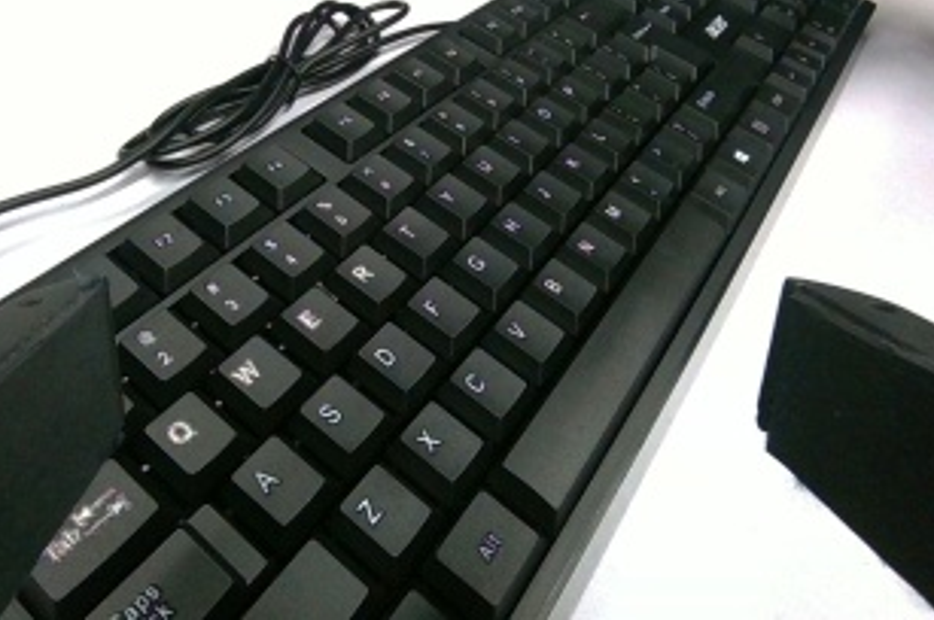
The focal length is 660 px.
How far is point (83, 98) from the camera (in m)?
0.22
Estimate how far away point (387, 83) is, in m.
0.22
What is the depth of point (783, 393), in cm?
8.0
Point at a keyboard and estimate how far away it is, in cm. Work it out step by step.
Pixel: (418, 293)
Opposite edges: (317, 111), (585, 546)
Size in pixels = √((585 − 317)² + (546 − 111)²) = 511 px
True size ≈ 13.5 cm
Depth = focal length × true size ÷ size in pixels = 660 × 13.5 ÷ 511 = 17.4 cm
